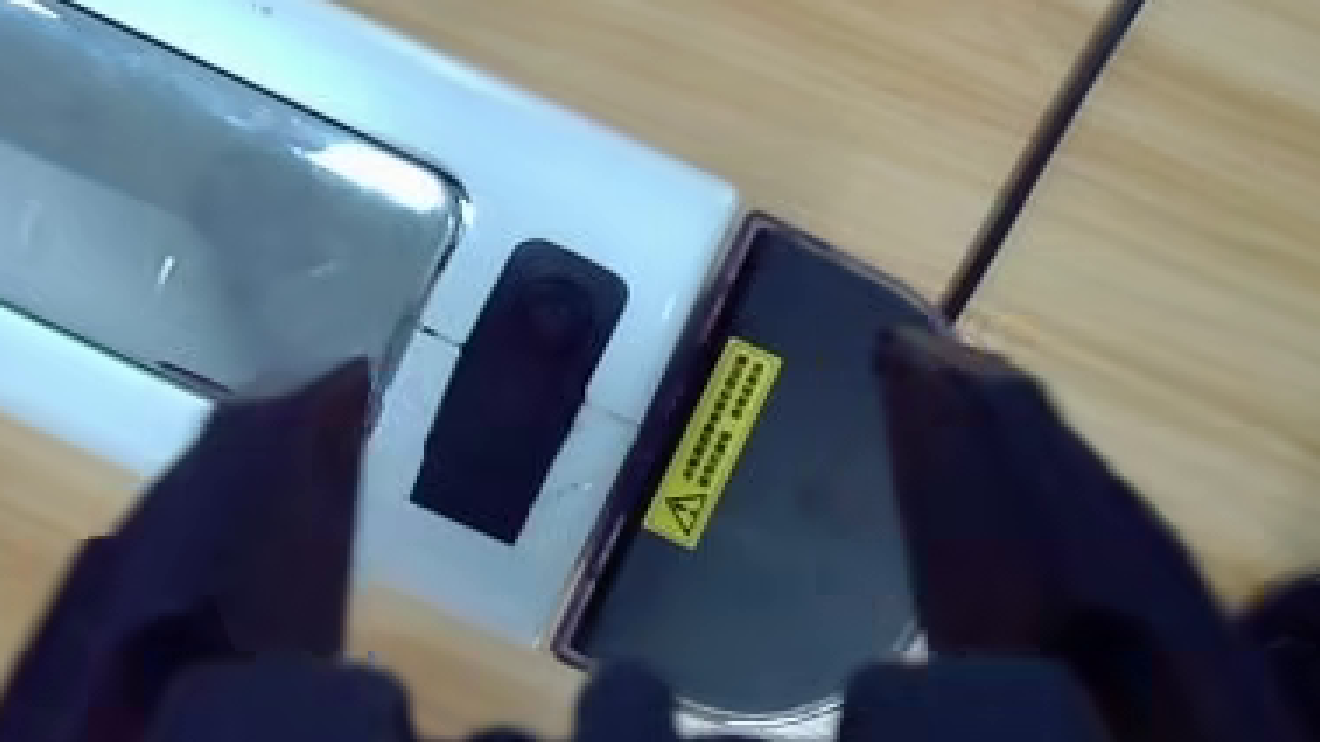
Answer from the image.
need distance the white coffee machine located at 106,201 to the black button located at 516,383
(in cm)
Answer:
7.3 centimeters
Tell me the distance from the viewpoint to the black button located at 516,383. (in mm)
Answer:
167 millimeters
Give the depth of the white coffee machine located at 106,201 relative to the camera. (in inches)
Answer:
6.6 inches
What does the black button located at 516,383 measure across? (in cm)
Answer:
2.1 centimeters
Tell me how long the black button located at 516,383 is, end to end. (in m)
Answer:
0.048 meters
